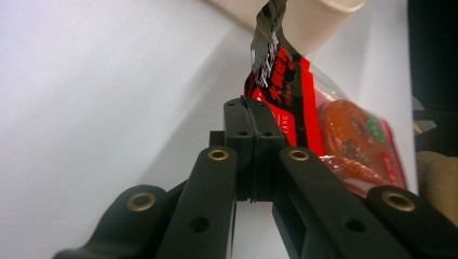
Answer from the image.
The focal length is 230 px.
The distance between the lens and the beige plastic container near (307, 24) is 16 cm.
